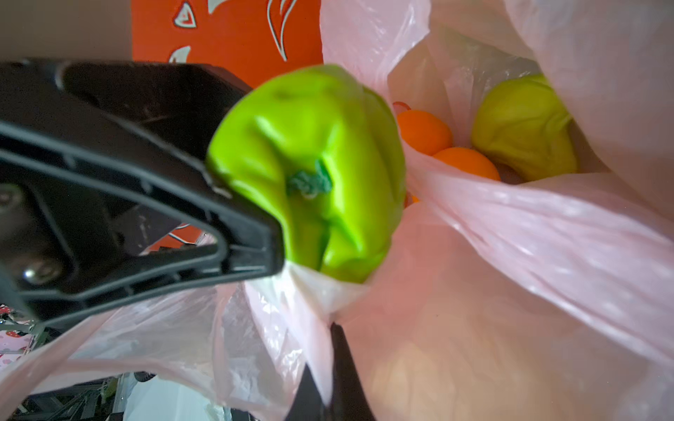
Euclidean distance to the green fruit at [310, 171] from fingertips:
6 cm
